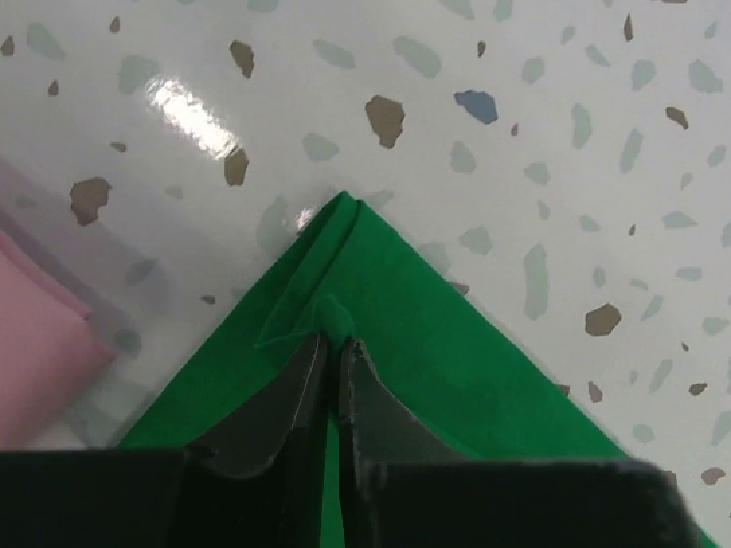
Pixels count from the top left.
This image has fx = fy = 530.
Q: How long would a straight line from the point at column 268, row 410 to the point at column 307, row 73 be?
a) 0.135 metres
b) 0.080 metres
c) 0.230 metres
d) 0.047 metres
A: a
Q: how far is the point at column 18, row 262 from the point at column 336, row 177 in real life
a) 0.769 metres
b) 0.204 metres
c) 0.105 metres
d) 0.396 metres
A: c
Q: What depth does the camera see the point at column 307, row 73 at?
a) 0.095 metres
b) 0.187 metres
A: b
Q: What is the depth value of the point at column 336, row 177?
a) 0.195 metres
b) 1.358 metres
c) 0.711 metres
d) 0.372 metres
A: a
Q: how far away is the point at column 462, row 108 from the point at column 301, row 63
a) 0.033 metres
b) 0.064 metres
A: b
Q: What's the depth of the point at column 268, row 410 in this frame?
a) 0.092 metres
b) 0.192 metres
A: a
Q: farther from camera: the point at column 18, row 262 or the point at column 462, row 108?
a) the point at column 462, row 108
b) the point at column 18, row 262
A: a
